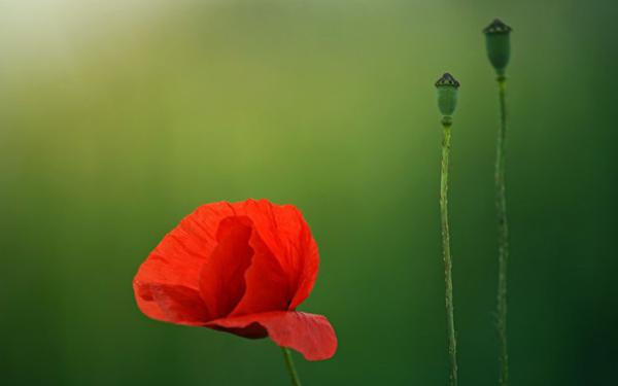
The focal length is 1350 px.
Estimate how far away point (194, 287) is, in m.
0.455
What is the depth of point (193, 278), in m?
0.461
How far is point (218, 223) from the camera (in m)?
0.460
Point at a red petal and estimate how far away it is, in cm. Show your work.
Location: (286, 330)
Endpoints: (207, 323), (336, 340)
Size in the image = √((336 - 207)² + (340 - 323)²) = 130 px
Real size ≈ 4.0 cm
Depth = focal length × real size / size in the image = 1350 × 4.0 / 130 = 41.5 cm
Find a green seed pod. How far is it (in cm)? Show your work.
Location: (499, 44)
Endpoints: (495, 19), (501, 75)
Size in the image = √((501 - 495)² + (75 - 19)²) = 56 px
Real size ≈ 1.6 cm
Depth = focal length × real size / size in the image = 1350 × 1.6 / 56 = 38.6 cm
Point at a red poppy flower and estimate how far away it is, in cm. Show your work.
Location: (238, 276)
Endpoints: (149, 255), (329, 323)
Size in the image = √((329 - 149)² + (323 - 255)²) = 192 px
Real size ≈ 6.4 cm
Depth = focal length × real size / size in the image = 1350 × 6.4 / 192 = 45.0 cm
